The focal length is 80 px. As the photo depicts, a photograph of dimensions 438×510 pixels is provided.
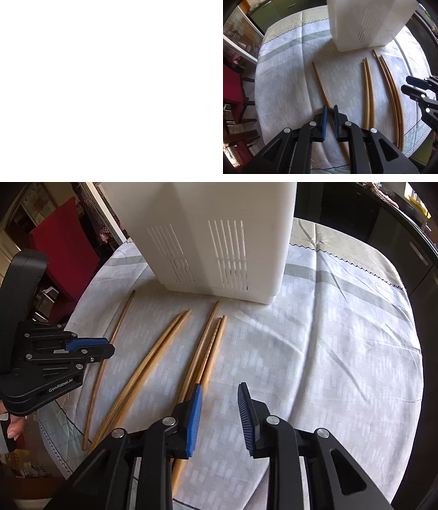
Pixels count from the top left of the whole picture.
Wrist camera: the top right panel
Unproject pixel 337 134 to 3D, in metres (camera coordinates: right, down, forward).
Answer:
(0.007, 0.045, 0.069)

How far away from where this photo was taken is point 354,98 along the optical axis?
12.9 centimetres

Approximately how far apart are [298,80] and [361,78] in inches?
4.36

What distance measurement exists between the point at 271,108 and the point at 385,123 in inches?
8.69

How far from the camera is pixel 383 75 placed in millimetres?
132

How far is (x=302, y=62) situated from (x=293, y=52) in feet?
0.12

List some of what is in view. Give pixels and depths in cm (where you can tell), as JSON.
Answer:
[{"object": "white slotted utensil holder", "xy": [368, 22], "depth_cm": 7.3}, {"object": "red chair", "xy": [231, 85]}]

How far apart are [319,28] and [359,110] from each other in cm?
19.4

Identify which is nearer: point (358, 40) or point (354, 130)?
point (354, 130)

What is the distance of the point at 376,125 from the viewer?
11.8 cm

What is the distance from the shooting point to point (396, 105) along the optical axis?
0.392ft

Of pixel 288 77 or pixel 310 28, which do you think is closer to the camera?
pixel 288 77

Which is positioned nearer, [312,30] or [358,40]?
[358,40]

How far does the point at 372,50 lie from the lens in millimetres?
142

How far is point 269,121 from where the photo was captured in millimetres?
128

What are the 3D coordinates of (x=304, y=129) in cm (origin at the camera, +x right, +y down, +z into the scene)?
(-2.4, 4.0, 6.9)

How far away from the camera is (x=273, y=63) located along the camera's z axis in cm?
14.9

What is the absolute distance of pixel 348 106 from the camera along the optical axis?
127mm
